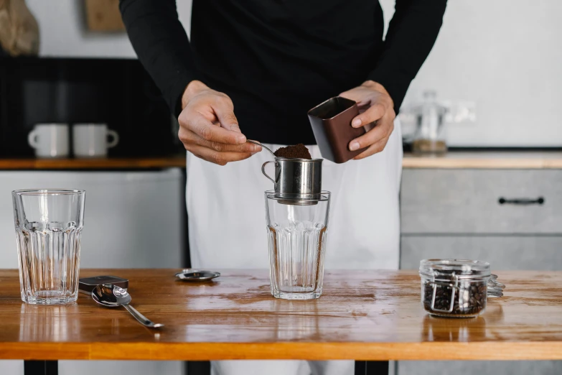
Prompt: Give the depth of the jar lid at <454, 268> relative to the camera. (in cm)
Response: The z-distance from the camera to the jar lid at <454, 268> is 123.4 cm.

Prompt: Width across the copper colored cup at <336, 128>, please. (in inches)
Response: Measured across, the copper colored cup at <336, 128> comes to 2.8 in.

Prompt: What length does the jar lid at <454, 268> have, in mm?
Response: In real life, the jar lid at <454, 268> is about 85 mm long.

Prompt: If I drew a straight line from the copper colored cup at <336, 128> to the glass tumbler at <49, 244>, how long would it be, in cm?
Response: The straight-line distance between the copper colored cup at <336, 128> and the glass tumbler at <49, 244> is 42.5 cm.

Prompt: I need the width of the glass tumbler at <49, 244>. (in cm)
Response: The real-world width of the glass tumbler at <49, 244> is close to 7.9 cm.

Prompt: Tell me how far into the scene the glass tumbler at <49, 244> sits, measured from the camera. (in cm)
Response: The estimated depth of the glass tumbler at <49, 244> from the camera is 128.5 cm.

